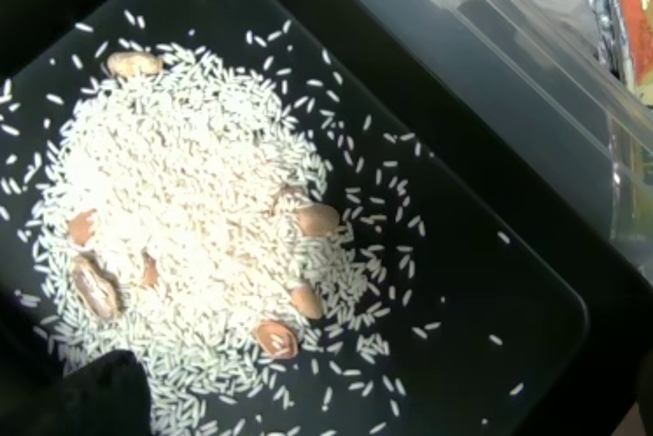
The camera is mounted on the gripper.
Operator: In 3D, how far are the fingertips from the black tub at pixel (547, 289)? No need to be exact. Reply in plain English.
Robot: I'd put it at 169 mm.
